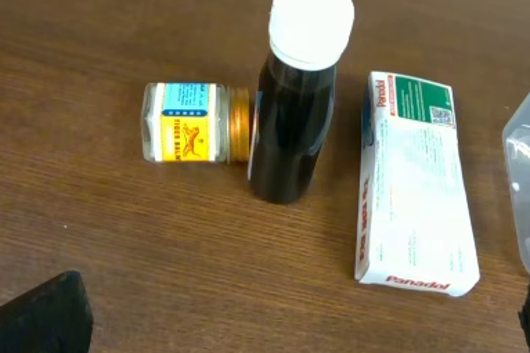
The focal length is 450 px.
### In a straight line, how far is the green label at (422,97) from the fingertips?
~18.6 centimetres.

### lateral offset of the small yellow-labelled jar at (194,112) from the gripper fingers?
Left by 5.4 centimetres.

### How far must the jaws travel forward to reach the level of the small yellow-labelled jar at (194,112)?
~12.4 centimetres.

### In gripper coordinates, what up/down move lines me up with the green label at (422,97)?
Down by 2.3 centimetres.

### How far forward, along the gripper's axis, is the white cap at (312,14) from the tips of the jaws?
~9.2 centimetres.

